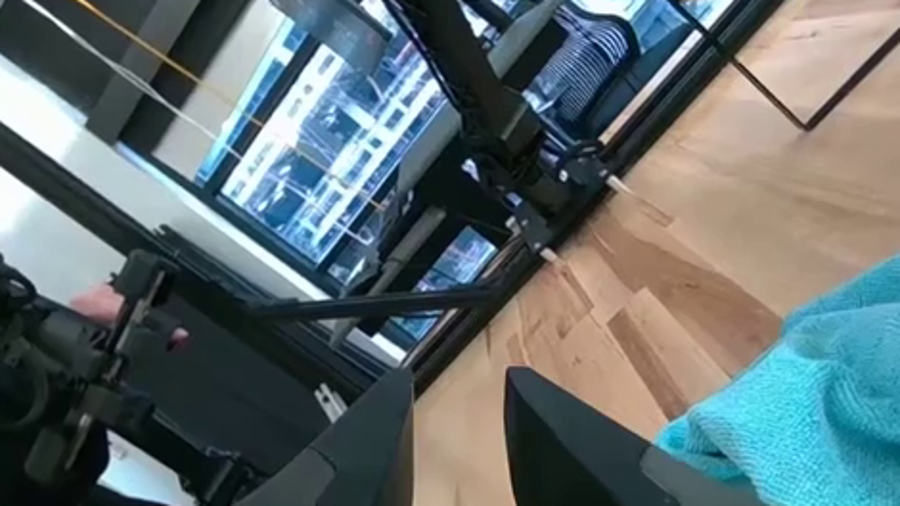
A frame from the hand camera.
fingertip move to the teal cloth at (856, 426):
152 millimeters to the right, 70 millimeters down and 95 millimeters forward
